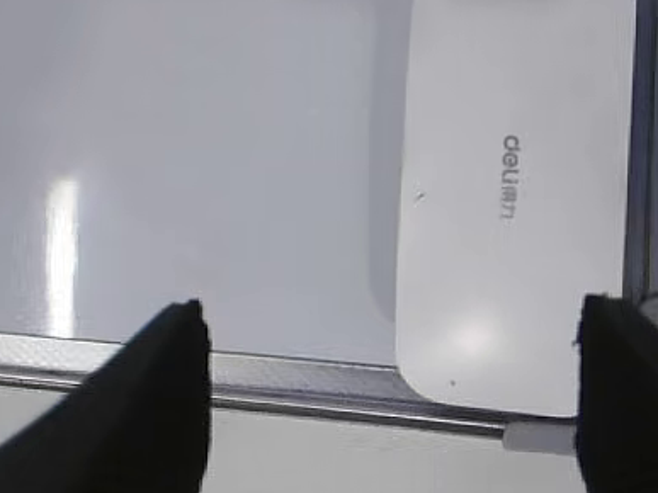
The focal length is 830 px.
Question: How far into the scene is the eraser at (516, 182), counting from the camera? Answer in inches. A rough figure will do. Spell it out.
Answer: nine inches

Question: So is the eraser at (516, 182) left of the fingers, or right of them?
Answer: right

